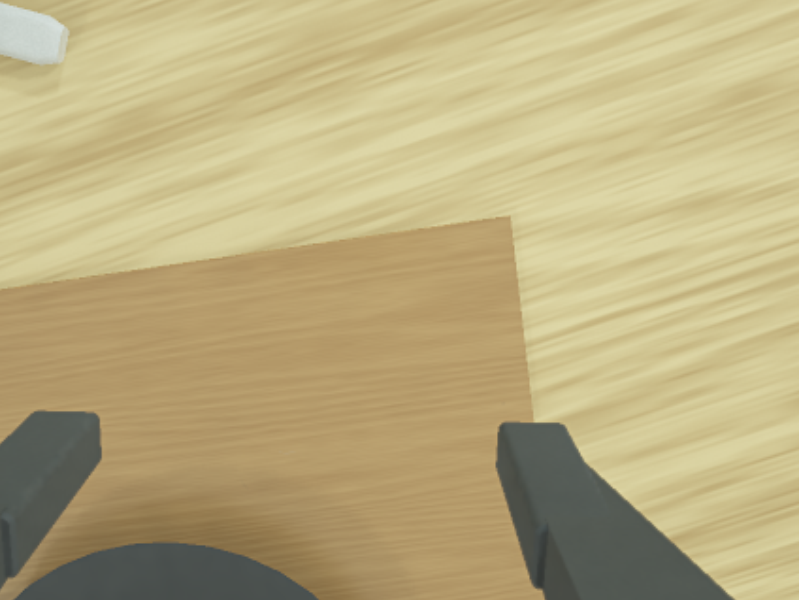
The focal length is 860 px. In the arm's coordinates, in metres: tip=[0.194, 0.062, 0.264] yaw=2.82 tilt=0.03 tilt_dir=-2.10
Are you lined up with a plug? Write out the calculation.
Plug: at (6, 29)
Spot straight below the gripper: (341, 245)
Gap right in the image ≈ -0.110 m
Gap up in the image ≈ 0.069 m
Image right, in the arm's axes = (cos(yaw), sin(yaw)) = (cos(2.82), sin(2.82)) = (-0.949, 0.316)
Image up, in the arm's axes = (-sin(yaw), cos(yaw)) = (-0.316, -0.949)
Move = gap right × image right + gap up × image up = -0.110 × (-0.949, 0.316) + 0.069 × (-0.316, -0.949) = (0.083, -0.100) m
Target = tip + move = (0.194, 0.062) + (0.083, -0.100) = (0.277, -0.038) m
Length of the move = √(0.083² + (-0.100)²) = 0.130 m
Lined up (within 0.02 m)? 0.130 ≥ 0.02, so no
